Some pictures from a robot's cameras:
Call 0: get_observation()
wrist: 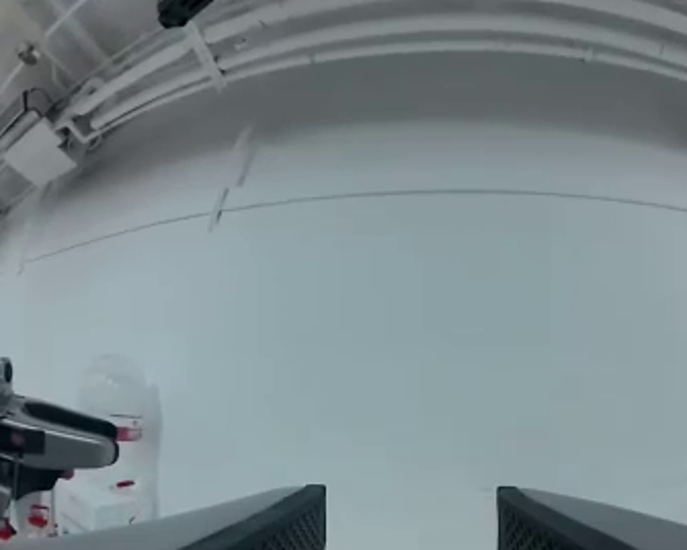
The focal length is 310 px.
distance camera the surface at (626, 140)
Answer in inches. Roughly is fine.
Roughly 42 inches.
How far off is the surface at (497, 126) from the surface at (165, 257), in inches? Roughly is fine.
Roughly 66 inches.
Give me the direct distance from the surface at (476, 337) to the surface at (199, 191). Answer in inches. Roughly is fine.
Roughly 61 inches.
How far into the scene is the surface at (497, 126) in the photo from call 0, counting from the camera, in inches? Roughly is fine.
Roughly 51 inches.
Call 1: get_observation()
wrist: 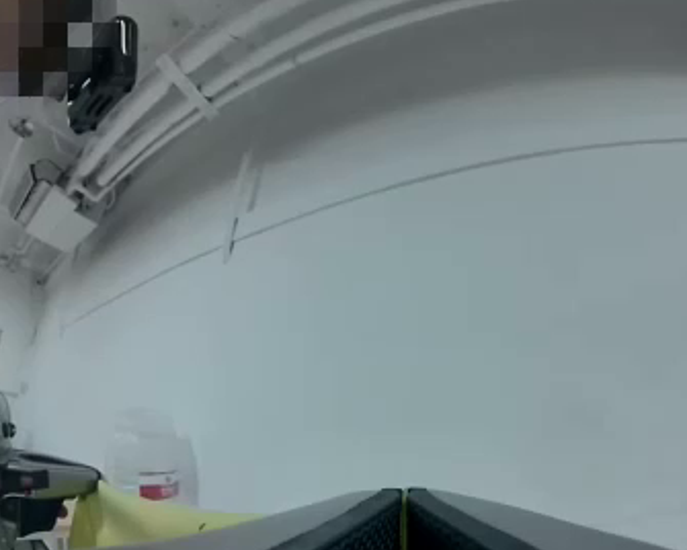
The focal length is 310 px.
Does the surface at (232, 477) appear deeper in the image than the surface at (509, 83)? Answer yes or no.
No.
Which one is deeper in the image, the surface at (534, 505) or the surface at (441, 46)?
The surface at (441, 46).
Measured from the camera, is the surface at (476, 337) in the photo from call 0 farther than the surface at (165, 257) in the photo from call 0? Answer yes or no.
No.
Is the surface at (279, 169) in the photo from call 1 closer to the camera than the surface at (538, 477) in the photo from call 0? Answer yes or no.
No.
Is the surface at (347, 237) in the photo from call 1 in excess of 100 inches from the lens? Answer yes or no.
No.
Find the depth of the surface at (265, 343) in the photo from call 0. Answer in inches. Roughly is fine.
Roughly 43 inches.
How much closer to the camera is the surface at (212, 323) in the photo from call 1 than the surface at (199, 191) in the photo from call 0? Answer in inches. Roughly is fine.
16 inches.
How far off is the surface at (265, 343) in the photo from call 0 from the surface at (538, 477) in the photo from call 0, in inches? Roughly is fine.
Roughly 39 inches.
